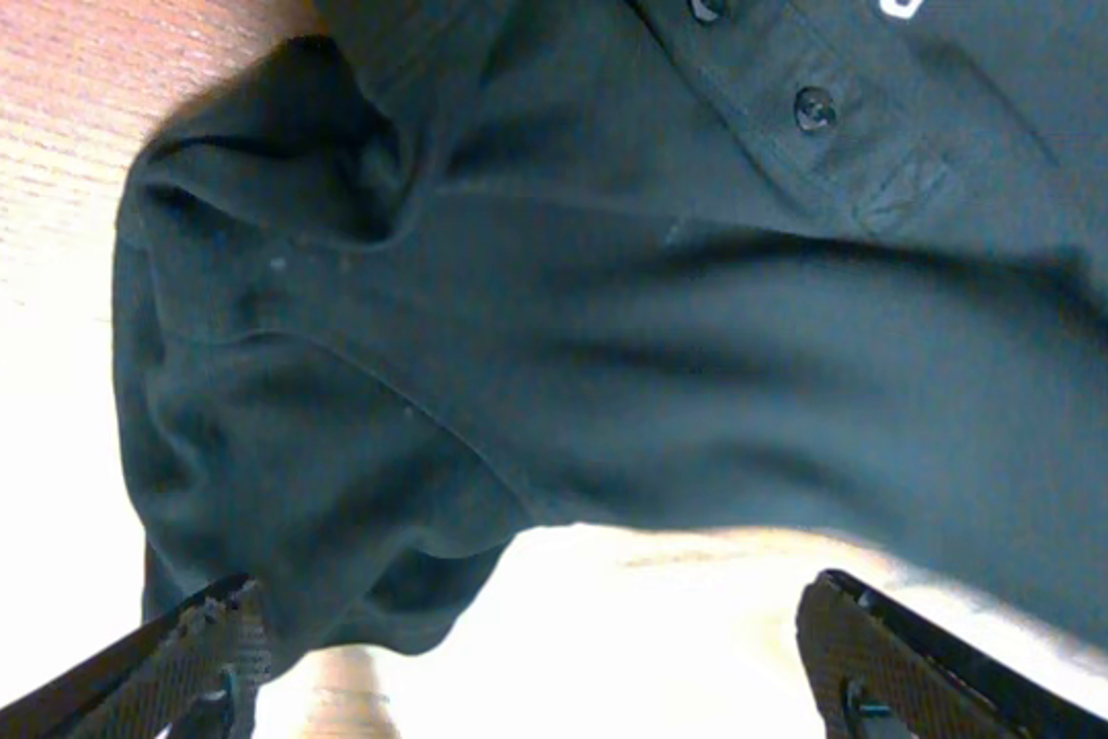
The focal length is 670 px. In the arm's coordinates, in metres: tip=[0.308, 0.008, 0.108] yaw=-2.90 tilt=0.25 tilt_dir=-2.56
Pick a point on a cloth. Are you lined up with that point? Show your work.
Cloth: pixel (645, 263)
Spot straight below the gripper: (441, 340)
Error right in the picture ~ 0.063 m
Error up in the picture ~ 0.023 m
Picture right, in the arm's axes = (cos(yaw), sin(yaw)) = (cos(-2.90), sin(-2.90)) = (-0.971, -0.239)
Picture up, in the arm's axes = (-sin(yaw), cos(yaw)) = (0.239, -0.971)
Move = error right * picture right + error up * picture up = 0.063 * (-0.971, -0.239) + 0.023 * (0.239, -0.971) = (-0.056, -0.037) m
Goal = tip + move = (0.308, 0.008) + (-0.056, -0.037) = (0.252, -0.029) m
Length of the move = sqrt((-0.056)**2 + (-0.037)**2) = 0.067 m
Lined up (within 0.02 m)? 0.067 >= 0.02, so no
